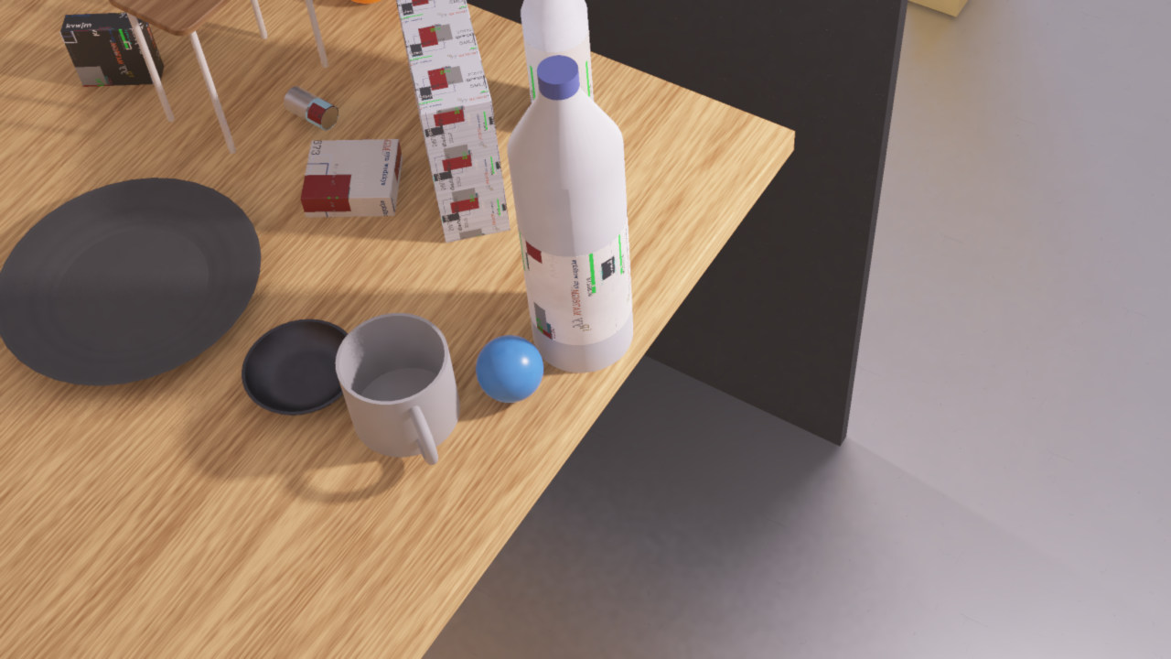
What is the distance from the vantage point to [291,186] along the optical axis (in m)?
1.47

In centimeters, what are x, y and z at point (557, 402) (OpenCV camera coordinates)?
(-2.4, 6.2, 130.3)

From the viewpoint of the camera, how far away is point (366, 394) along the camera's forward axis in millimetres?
1315

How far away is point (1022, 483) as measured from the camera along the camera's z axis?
7.203 ft

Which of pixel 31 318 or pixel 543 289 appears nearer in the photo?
pixel 543 289

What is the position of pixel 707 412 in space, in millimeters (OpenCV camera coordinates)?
(182, 124, 2300)

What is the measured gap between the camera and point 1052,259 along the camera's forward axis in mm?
2438

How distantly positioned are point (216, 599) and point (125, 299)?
32.8 cm

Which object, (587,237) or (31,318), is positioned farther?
(31,318)

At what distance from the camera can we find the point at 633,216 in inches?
56.08

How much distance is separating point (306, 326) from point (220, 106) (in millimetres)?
256

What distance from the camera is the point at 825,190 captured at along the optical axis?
1859 mm

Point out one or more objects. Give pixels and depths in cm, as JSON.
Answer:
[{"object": "mug", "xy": [395, 373], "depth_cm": 132.6}, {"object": "box", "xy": [455, 116], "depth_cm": 129.6}]

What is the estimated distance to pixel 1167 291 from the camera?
2387 millimetres

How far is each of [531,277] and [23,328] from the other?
1.556ft

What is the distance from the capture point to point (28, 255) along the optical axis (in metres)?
1.42

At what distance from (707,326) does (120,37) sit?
38.76 inches

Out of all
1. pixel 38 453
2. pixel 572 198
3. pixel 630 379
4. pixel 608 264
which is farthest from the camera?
pixel 630 379
